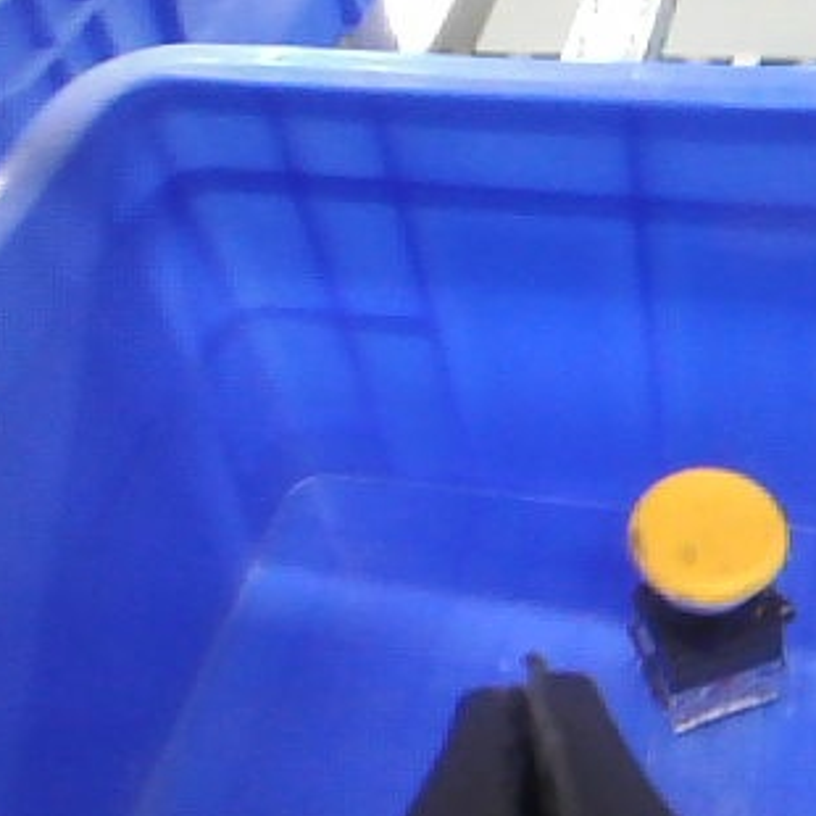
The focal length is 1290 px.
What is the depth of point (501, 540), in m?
0.400
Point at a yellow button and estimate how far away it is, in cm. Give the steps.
Position in the image: (709, 533)
Edges: (643, 570), (777, 503)
Size in pixels = sqrt((777 - 643)^2 + (570 - 503)^2) = 150 px
Real size: about 3.6 cm
Depth = focal length * real size / size in pixels = 1290 * 3.6 / 150 = 31.0 cm
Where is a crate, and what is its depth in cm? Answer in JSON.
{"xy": [264, 417], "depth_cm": 39.7}
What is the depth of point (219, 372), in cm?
37.5
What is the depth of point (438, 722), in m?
0.366
